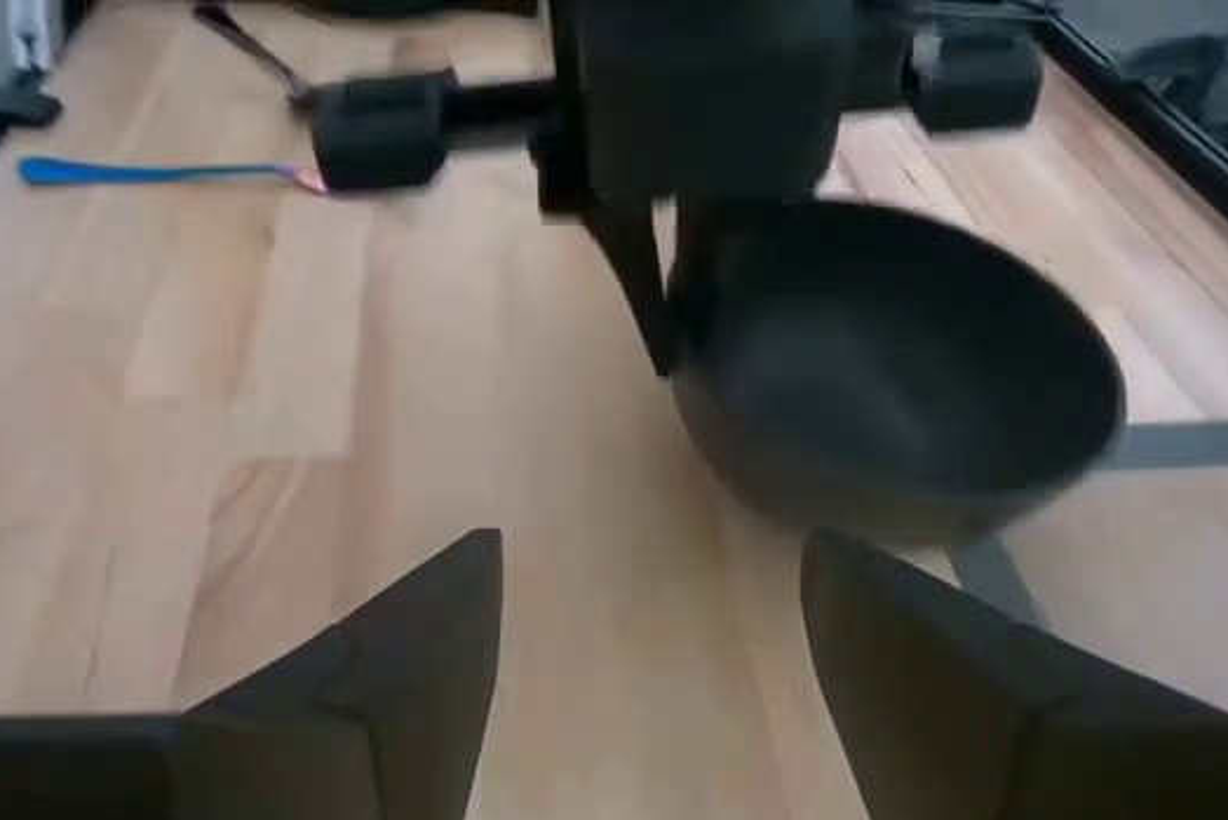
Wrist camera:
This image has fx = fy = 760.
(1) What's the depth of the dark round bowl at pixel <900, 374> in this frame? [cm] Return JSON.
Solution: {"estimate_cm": 30.0}
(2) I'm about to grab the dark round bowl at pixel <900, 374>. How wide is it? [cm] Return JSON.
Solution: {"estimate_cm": 14.7}
